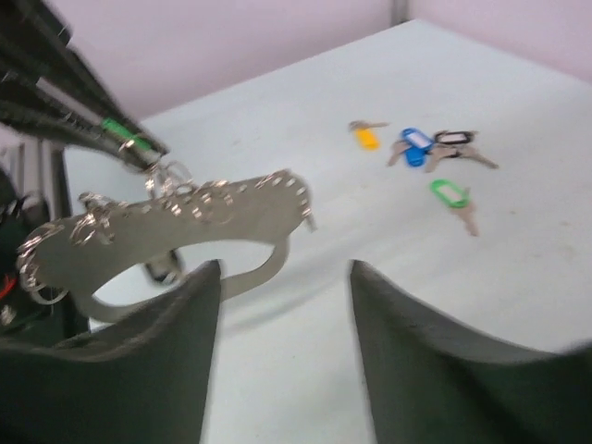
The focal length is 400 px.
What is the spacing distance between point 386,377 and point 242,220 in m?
0.118

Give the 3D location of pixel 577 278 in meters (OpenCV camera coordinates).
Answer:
(0.245, 0.049, 0.348)

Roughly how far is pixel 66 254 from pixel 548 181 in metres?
0.460

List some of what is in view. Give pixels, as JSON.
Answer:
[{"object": "keyring", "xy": [141, 231]}]

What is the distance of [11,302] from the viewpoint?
0.404 metres

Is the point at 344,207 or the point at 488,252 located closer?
the point at 488,252

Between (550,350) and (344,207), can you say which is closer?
(550,350)

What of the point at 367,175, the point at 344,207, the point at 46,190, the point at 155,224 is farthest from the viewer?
the point at 46,190

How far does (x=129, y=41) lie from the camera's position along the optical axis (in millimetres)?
641

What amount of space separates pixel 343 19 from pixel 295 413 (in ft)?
2.445

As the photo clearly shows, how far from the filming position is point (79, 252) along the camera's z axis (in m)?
0.192

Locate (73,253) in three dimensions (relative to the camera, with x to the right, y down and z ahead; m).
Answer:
(-0.110, 0.016, 0.192)

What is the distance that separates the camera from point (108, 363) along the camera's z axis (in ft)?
0.180

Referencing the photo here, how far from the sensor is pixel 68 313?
39.8cm

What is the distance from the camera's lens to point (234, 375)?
329 millimetres

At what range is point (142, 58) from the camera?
666 mm

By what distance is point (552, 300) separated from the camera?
33.8cm

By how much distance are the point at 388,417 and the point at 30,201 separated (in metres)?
0.579
